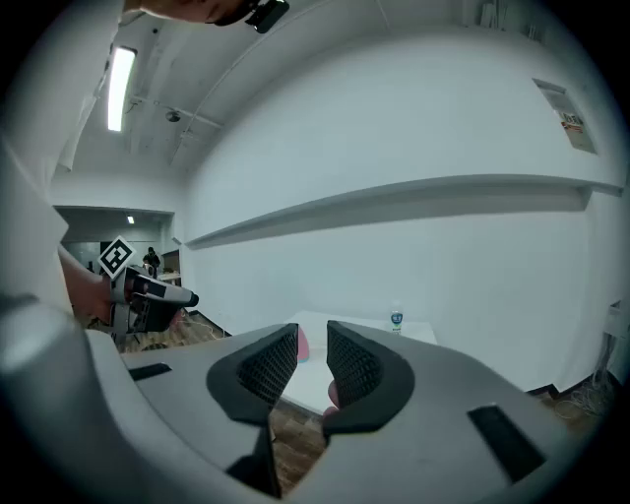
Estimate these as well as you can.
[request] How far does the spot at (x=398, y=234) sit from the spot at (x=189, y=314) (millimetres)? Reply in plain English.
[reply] Straight-line distance, the spot at (x=189, y=314) to the spot at (x=398, y=234): 4088 millimetres.
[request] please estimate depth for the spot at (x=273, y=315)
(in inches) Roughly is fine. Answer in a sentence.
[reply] Along the camera's viewing axis, the spot at (x=273, y=315) is 53 inches out.
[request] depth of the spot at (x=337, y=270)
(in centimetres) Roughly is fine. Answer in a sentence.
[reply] Along the camera's viewing axis, the spot at (x=337, y=270) is 98 centimetres out.
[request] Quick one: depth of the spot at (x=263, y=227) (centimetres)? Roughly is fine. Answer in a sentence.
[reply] The camera is separated from the spot at (x=263, y=227) by 137 centimetres.
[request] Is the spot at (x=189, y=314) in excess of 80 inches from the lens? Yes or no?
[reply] Yes.
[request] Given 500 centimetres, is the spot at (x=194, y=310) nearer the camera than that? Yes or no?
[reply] Yes.
